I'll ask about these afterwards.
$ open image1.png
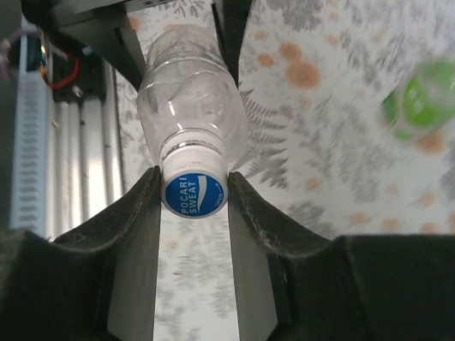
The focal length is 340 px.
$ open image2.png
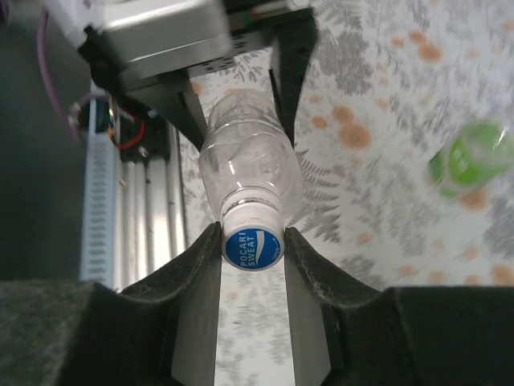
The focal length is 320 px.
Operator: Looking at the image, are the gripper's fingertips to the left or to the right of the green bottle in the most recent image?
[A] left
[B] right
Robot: [A] left
